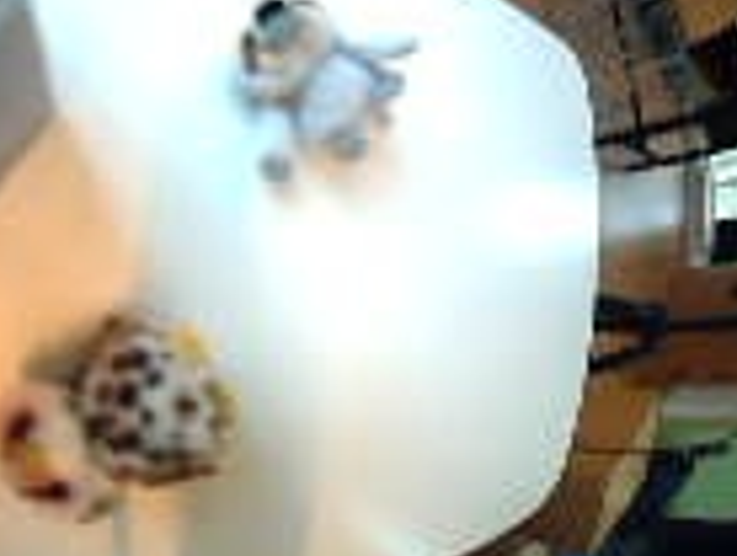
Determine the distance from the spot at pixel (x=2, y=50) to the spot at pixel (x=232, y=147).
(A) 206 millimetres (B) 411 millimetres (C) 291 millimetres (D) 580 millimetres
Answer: A
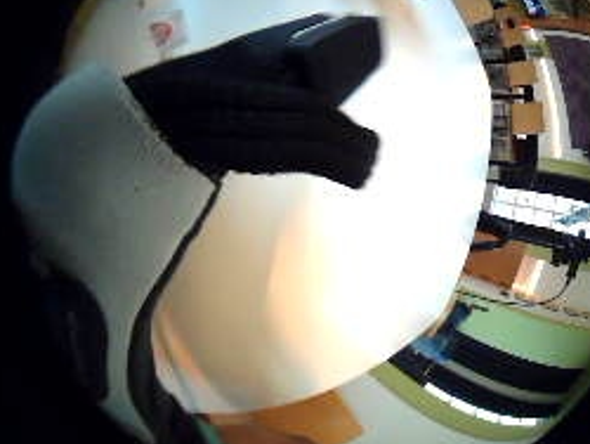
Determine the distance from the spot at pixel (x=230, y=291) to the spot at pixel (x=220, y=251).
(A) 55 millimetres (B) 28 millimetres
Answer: B
